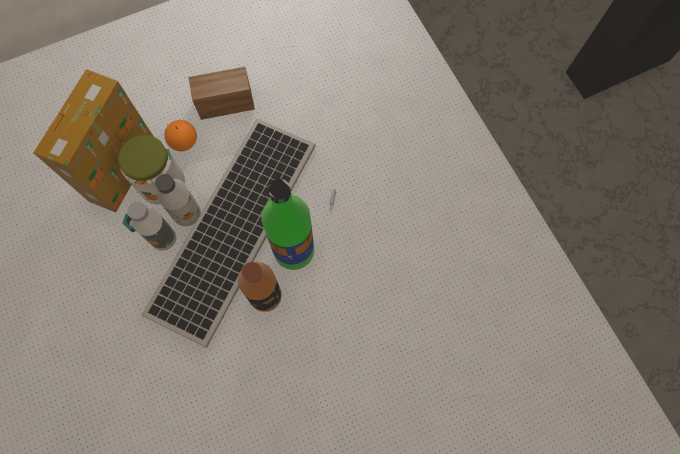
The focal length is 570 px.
Depth of the bottle located at (x=260, y=286) from the viewer? -> Roughly 89.1 centimeters
From this vantage point, how far off is the spot at (x=301, y=262)? -> Roughly 101.5 centimeters
Tell me the distance from the viewpoint to the spot at (x=593, y=370). -> Roughly 100.2 centimeters
How far from the camera would you say the jar located at (x=147, y=164) is? -> Roughly 98.0 centimeters
